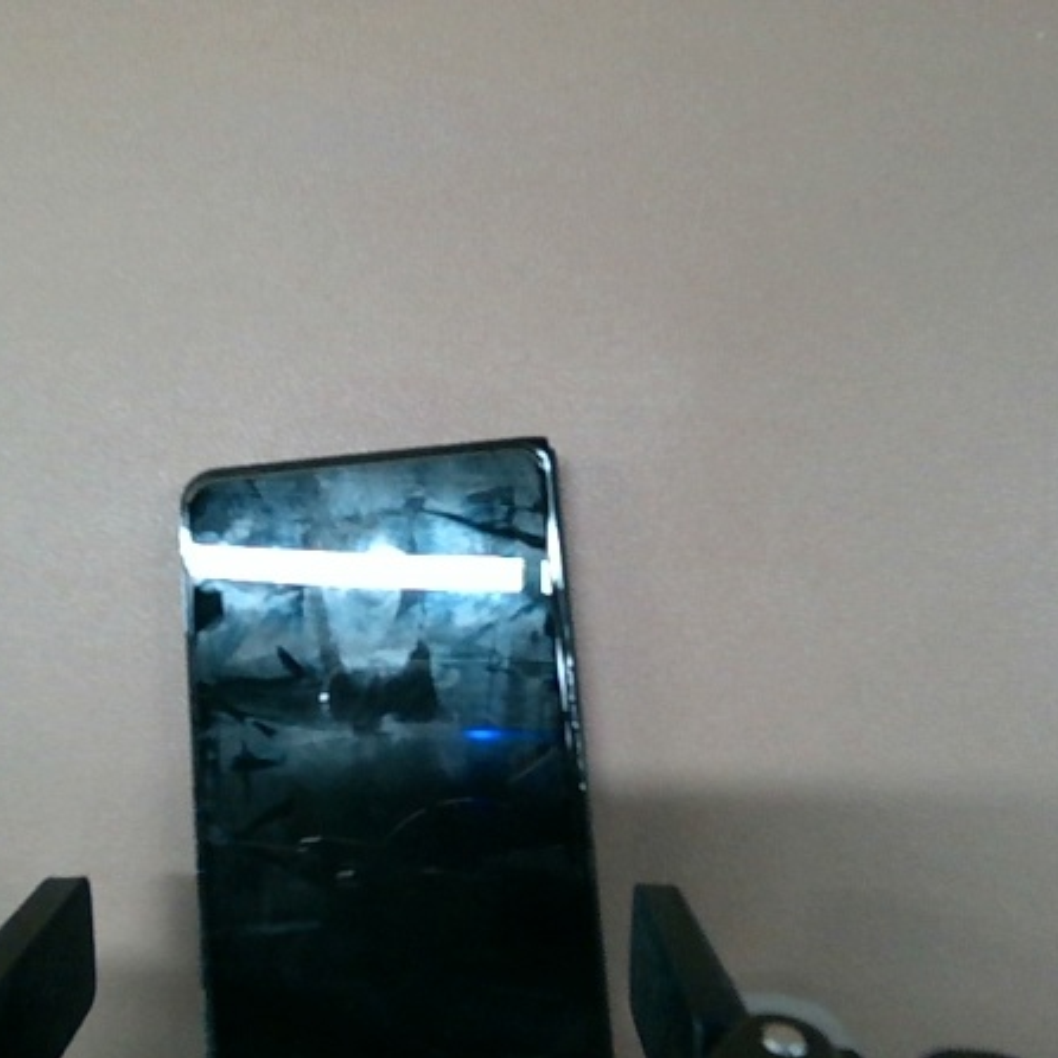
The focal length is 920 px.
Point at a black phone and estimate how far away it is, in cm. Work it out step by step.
Position in the image: (402, 900)
Endpoints: (195, 805), (583, 782)
Span in pixels = √((583 − 195)² + (805 − 782)²) = 389 px
True span ≈ 7.1 cm
Distance = focal length × true span ÷ span in pixels = 920 × 7.1 ÷ 389 = 16.8 cm
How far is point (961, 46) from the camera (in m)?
0.186
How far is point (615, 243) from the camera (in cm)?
18.6
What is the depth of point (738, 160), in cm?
18.6
